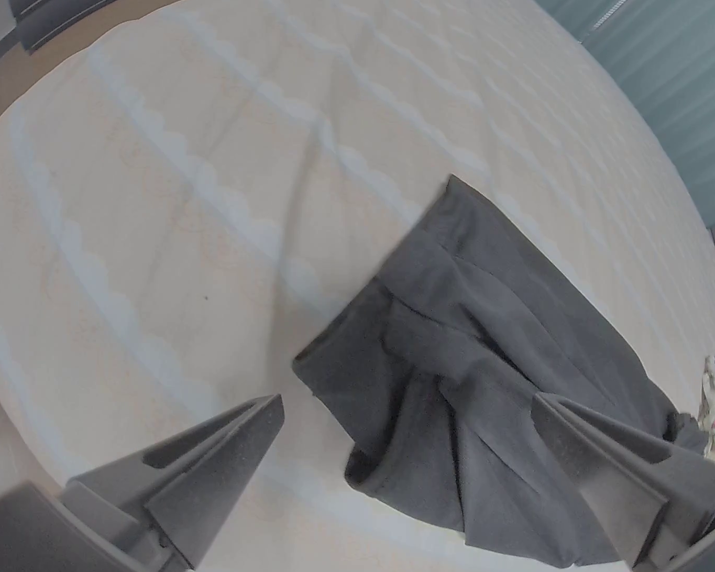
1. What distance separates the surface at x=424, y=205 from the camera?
16.4 cm
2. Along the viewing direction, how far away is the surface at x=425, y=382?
13.8 cm
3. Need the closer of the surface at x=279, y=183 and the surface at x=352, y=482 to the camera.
The surface at x=352, y=482
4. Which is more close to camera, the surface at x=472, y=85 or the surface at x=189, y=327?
The surface at x=189, y=327
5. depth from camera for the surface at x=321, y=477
11.5 cm
